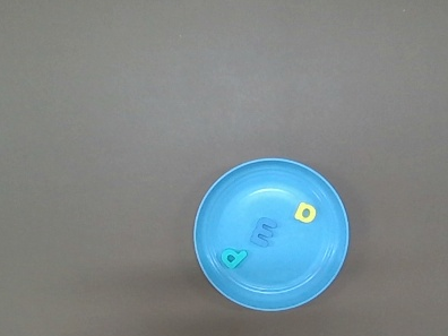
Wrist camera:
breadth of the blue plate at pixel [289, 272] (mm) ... 197
